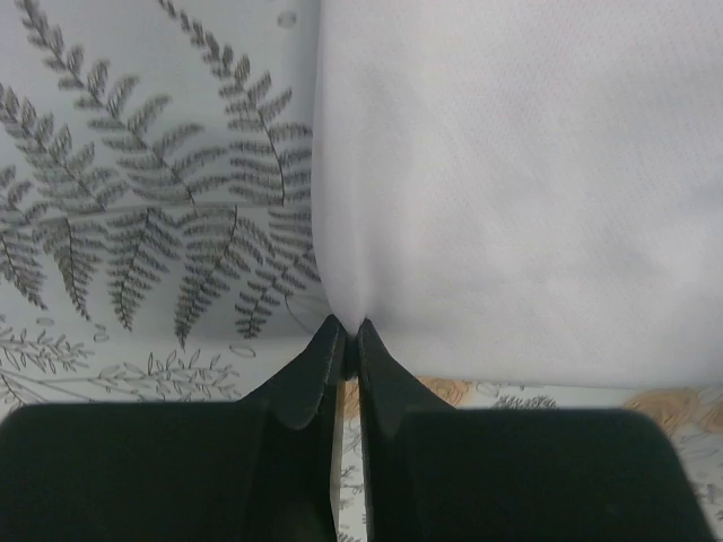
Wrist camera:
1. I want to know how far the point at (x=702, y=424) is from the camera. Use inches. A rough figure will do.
8 inches.
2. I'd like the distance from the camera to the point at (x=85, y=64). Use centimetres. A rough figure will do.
Roughly 10 centimetres.
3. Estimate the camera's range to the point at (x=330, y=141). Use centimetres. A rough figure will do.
Close to 12 centimetres.
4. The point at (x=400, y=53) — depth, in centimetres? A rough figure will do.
I'd estimate 11 centimetres.
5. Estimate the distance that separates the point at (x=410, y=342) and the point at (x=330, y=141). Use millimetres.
About 75 millimetres.
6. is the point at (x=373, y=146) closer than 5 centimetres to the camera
no
